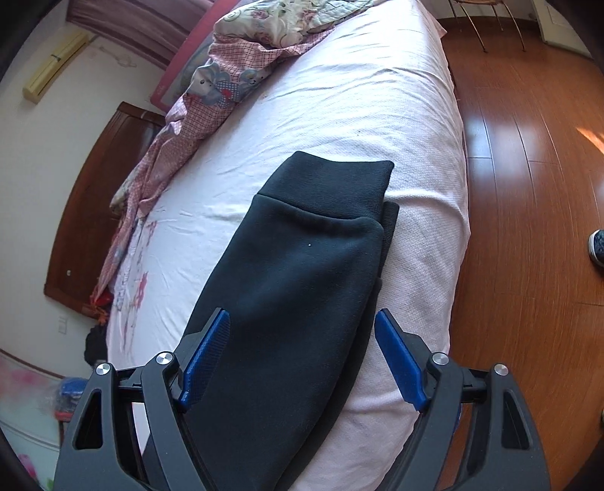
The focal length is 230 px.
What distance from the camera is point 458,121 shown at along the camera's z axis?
0.214m

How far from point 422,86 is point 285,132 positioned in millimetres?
172

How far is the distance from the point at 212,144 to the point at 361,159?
16.68 inches

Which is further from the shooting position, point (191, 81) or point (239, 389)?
point (191, 81)

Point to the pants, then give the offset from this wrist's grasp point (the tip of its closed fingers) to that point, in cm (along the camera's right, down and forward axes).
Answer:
(287, 302), offset (-1.0, -0.5, 1.7)

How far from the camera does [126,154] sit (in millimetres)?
1391

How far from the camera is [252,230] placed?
0.181 meters

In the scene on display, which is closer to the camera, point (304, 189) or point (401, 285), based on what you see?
point (401, 285)

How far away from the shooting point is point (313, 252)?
148 millimetres

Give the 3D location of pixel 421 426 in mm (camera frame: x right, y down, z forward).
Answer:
(33, 48, 44)

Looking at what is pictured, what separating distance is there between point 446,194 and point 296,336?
158 mm

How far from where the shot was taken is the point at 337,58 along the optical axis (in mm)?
260

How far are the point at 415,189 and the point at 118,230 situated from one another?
5.199ft

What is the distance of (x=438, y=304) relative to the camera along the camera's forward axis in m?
0.148

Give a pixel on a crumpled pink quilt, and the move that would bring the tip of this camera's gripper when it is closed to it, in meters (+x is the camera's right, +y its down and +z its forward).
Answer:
(227, 75), offset (-0.160, -0.413, 0.241)

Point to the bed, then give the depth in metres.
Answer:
(339, 98), 0.221 metres

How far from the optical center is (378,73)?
0.650 feet

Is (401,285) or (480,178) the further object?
(480,178)

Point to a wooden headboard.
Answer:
(79,226)

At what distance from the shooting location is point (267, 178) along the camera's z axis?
0.247 m

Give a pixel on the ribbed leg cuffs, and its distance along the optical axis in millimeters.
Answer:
[332, 189], 157 millimeters

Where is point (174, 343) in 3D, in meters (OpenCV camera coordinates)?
(-0.180, 0.129, 0.276)
